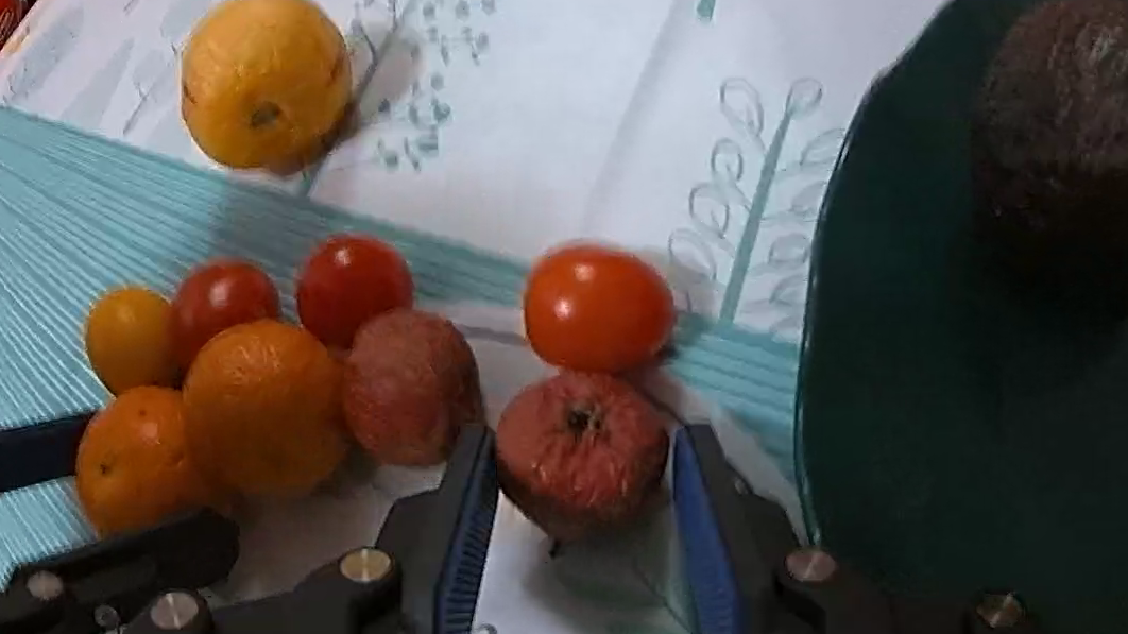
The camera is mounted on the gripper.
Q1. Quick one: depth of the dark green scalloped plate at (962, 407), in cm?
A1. 10.4 cm

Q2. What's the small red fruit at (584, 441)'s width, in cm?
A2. 3.0 cm

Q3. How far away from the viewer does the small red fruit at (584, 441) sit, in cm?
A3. 10.7 cm

